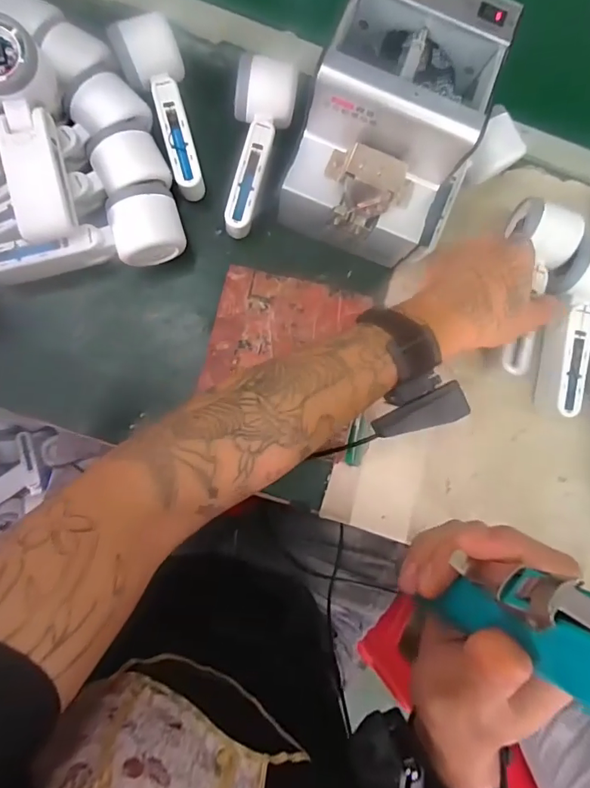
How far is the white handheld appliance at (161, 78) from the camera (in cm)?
41.9
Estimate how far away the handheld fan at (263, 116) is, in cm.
42.2
